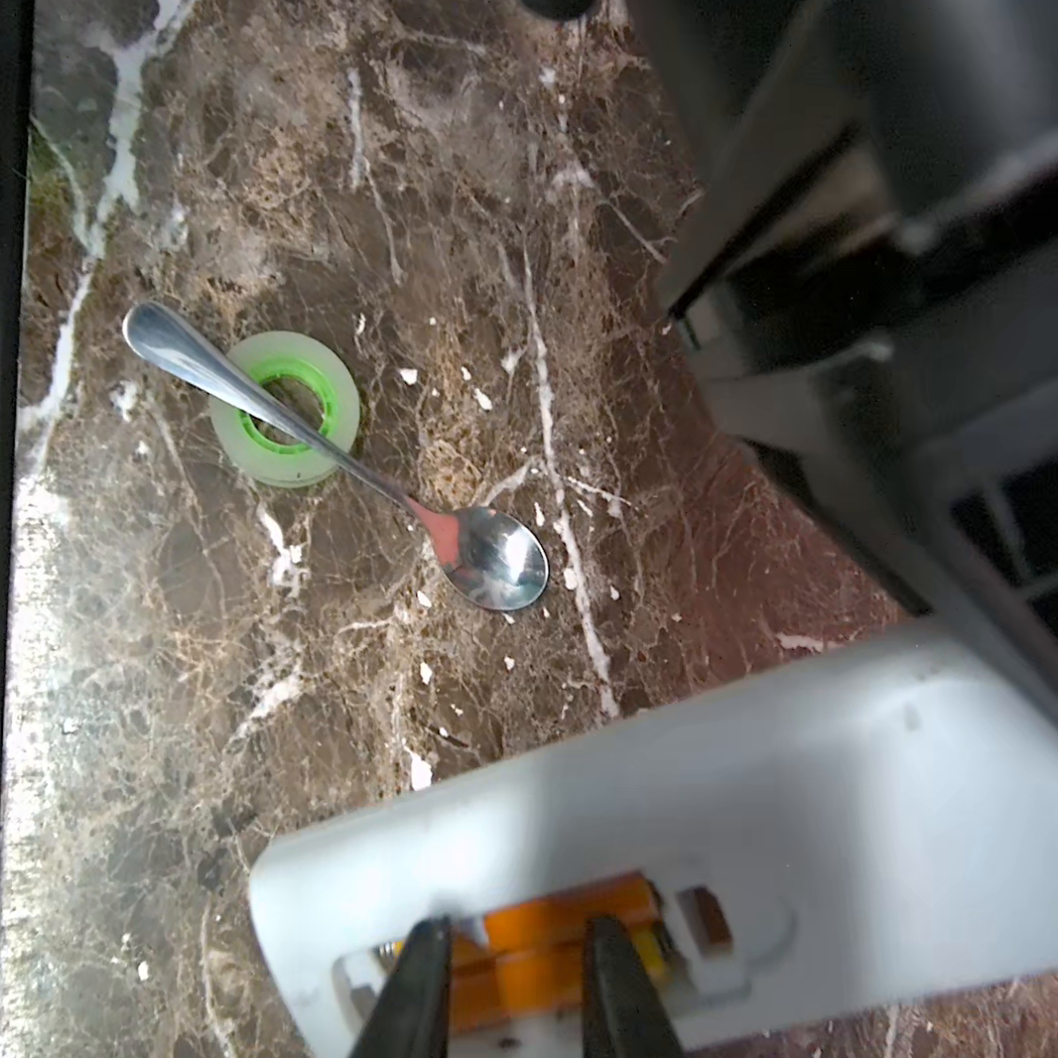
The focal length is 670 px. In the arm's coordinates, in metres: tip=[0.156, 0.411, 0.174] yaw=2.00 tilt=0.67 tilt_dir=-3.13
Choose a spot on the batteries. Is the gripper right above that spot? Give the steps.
Batteries: at (542, 932)
Spot straight below the gripper: (496, 945)
Offset right in the picture ≈ 0.006 m
Offset up in the picture ≈ 0.002 m
Picture right, in the arm's axes = (cos(yaw), sin(yaw)) = (cos(2.00), sin(2.00)) = (-0.416, 0.909)
Picture up, in the arm's axes = (-sin(yaw), cos(yaw)) = (-0.909, -0.416)
Move = offset right × picture right + offset up × picture up = 0.006 × (-0.416, 0.909) + 0.002 × (-0.909, -0.416) = (-0.004, 0.005) m
Target = tip + move = (0.156, 0.411) + (-0.004, 0.005) = (0.152, 0.416) m
Length of the move = √((-0.004)² + 0.005²) = 0.006 m
Lined up (within 0.02 m)? 0.006 < 0.02, so yes
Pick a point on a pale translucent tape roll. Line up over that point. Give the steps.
Pale translucent tape roll: at (343, 396)
Spot straight below the gripper: (496, 945)
Offset right in the picture ≈ -0.015 m
Offset up in the picture ≈ 0.131 m
Picture right, in the arm's axes = (cos(yaw), sin(yaw)) = (cos(2.00), sin(2.00)) = (-0.416, 0.909)
Picture up, in the arm's axes = (-sin(yaw), cos(yaw)) = (-0.909, -0.416)
Move = offset right × picture right + offset up × picture up = -0.015 × (-0.416, 0.909) + 0.131 × (-0.909, -0.416) = (-0.113, -0.068) m
Target = tip + move = (0.156, 0.411) + (-0.113, -0.068) = (0.043, 0.343) m
Length of the move = √((-0.113)² + (-0.068)²) = 0.132 m
Lined up to begin with (within 0.02 m)? 0.132 ≥ 0.02, so no
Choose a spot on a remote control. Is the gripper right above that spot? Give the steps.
Remote control: at (805, 783)
Spot straight below the gripper: (496, 945)
Offset right in the picture ≈ 0.034 m
Offset up in the picture ≈ 0.024 m
Picture right, in the arm's axes = (cos(yaw), sin(yaw)) = (cos(2.00), sin(2.00)) = (-0.416, 0.909)
Picture up, in the arm's axes = (-sin(yaw), cos(yaw)) = (-0.909, -0.416)
Move = offset right × picture right + offset up × picture up = 0.034 × (-0.416, 0.909) + 0.024 × (-0.909, -0.416) = (-0.036, 0.021) m
Target = tip + move = (0.156, 0.411) + (-0.036, 0.021) = (0.120, 0.432) m
Length of the move = √((-0.036)² + 0.021²) = 0.042 m
Lined up (within 0.02 m)? 0.042 ≥ 0.02, so no
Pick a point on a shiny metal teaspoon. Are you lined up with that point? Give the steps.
Shiny metal teaspoon: at (497, 565)
Spot straight below the gripper: (496, 945)
Offset right in the picture ≈ 0.042 m
Offset up in the picture ≈ 0.074 m
Picture right, in the arm's axes = (cos(yaw), sin(yaw)) = (cos(2.00), sin(2.00)) = (-0.416, 0.909)
Picture up, in the arm's axes = (-sin(yaw), cos(yaw)) = (-0.909, -0.416)
Move = offset right × picture right + offset up × picture up = 0.042 × (-0.416, 0.909) + 0.074 × (-0.909, -0.416) = (-0.085, 0.007) m
Target = tip + move = (0.156, 0.411) + (-0.085, 0.007) = (0.071, 0.418) m
Length of the move = √((-0.085)² + 0.007²) = 0.085 m
Lined up (within 0.02 m)? 0.085 ≥ 0.02, so no
